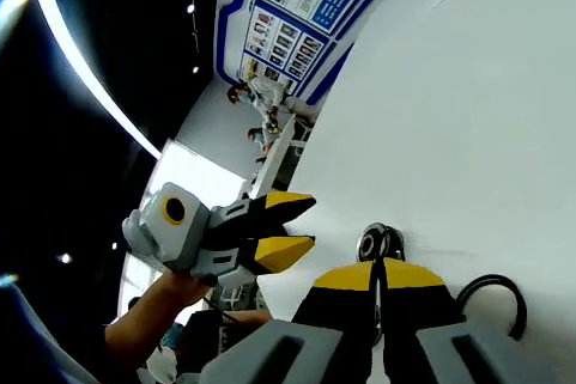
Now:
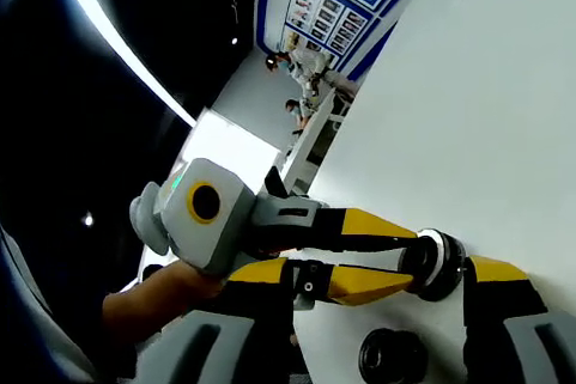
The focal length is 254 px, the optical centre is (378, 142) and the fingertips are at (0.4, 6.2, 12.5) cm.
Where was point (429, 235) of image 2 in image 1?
[376, 227]
